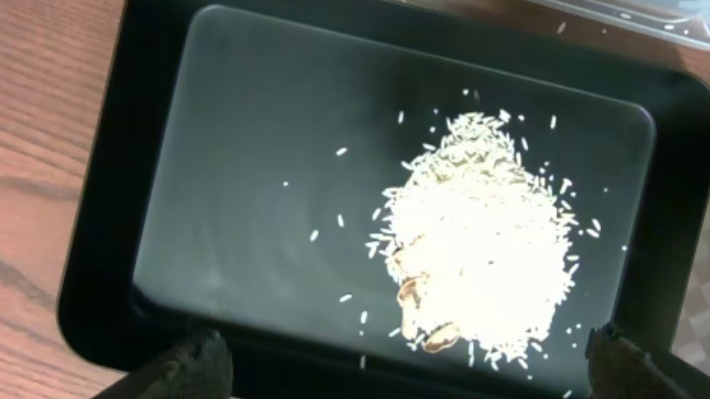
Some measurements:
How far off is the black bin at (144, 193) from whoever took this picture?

The black bin at (144, 193) sits about 0.262 m away.

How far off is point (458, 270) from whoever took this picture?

Point (458, 270) sits about 0.251 m away.

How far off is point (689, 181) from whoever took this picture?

Point (689, 181) sits about 0.215 m away.

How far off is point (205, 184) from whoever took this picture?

Point (205, 184) sits about 0.262 m away.

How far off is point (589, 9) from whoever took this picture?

Point (589, 9) sits about 0.237 m away.

